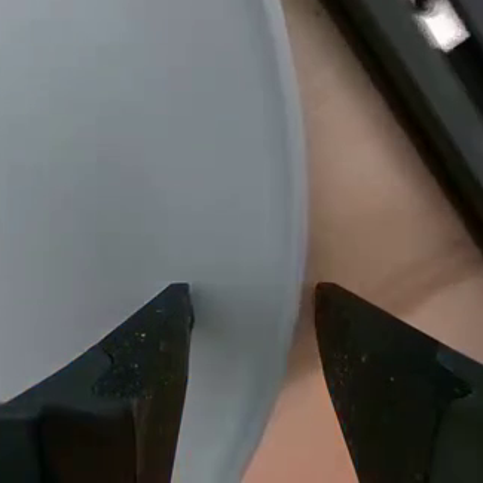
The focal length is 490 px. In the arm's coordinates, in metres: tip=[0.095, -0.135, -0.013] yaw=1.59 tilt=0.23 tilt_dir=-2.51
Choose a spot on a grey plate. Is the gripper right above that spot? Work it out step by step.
Grey plate: at (23, 158)
Going straight down, the gripper lands at: (259, 299)
Offset right in the picture ≈ -0.054 m
Offset up in the picture ≈ 0.031 m
Picture right, in the arm's axes = (cos(yaw), sin(yaw)) = (cos(1.59), sin(1.59)) = (-0.019, 1.000)
Picture up, in the arm's axes = (-sin(yaw), cos(yaw)) = (-1.000, -0.019)
Move = offset right × picture right + offset up × picture up = -0.054 × (-0.019, 1.000) + 0.031 × (-1.000, -0.019) = (-0.030, -0.055) m
Target = tip + move = (0.095, -0.135) + (-0.030, -0.055) = (0.065, -0.190) m
Distance to move = √((-0.030)² + (-0.055)²) = 0.063 m
Lined up (within 0.02 m)? 0.063 ≥ 0.02, so no
